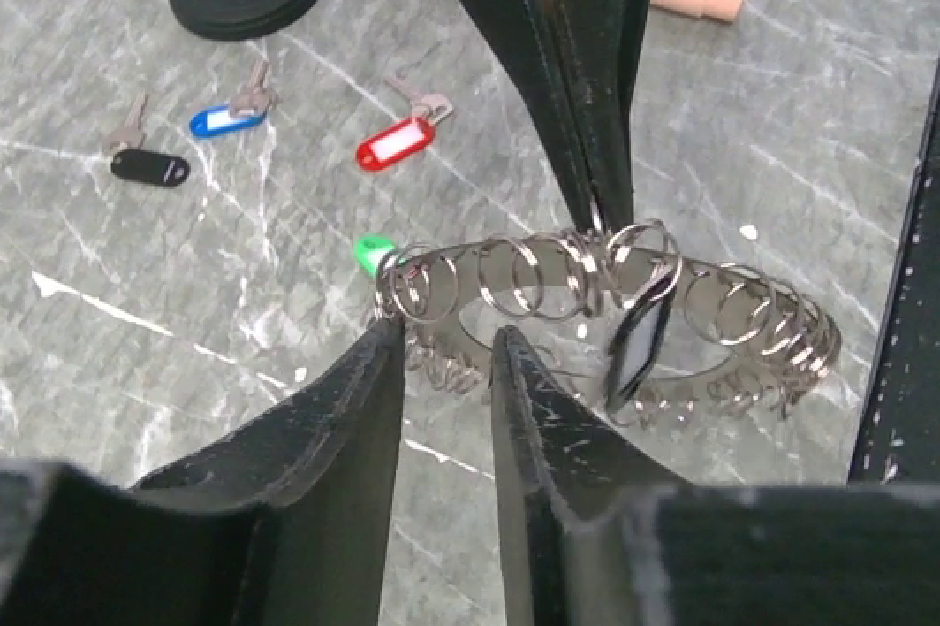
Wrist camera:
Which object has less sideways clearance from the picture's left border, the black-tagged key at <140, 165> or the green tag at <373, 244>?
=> the black-tagged key
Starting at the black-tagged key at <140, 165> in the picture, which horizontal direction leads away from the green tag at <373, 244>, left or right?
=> left
